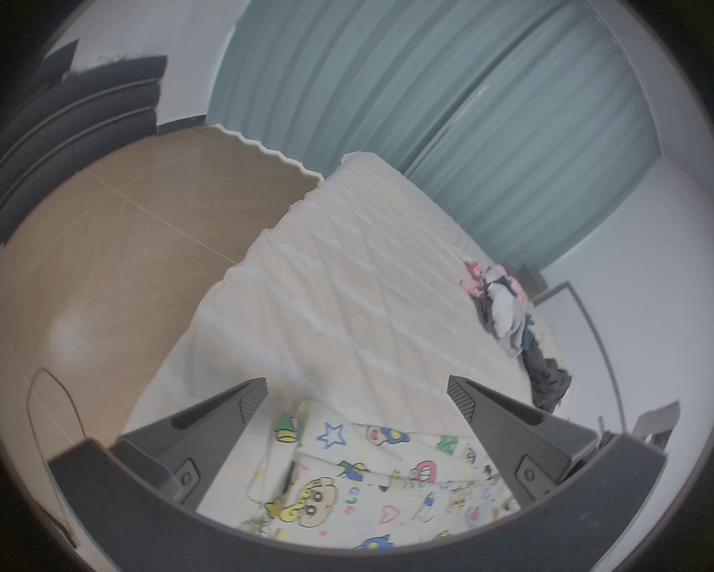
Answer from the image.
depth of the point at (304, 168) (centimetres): 134.6
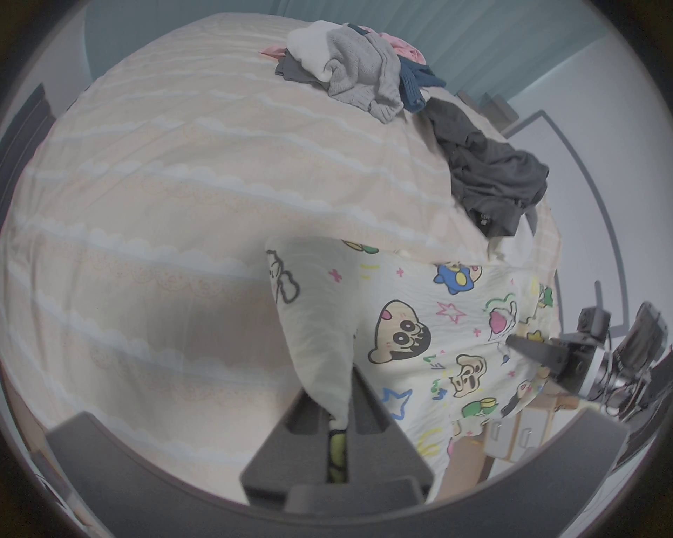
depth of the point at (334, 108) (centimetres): 22.5
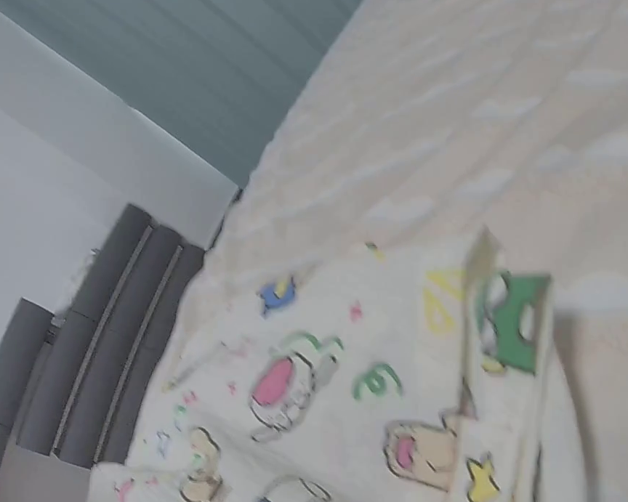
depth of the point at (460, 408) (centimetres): 10.7
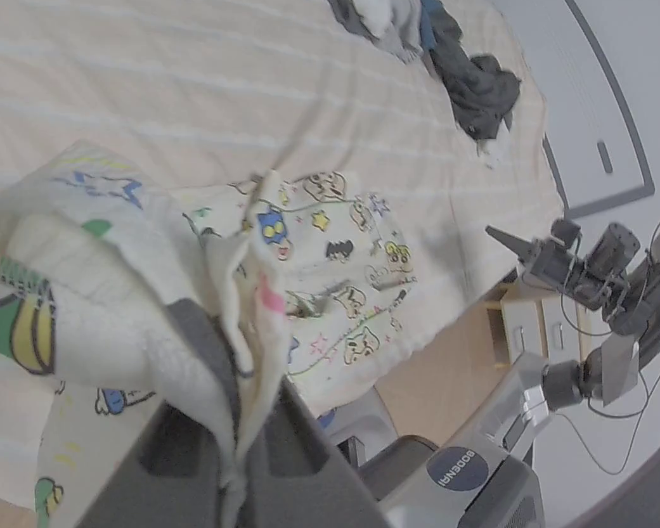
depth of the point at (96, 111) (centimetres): 23.6
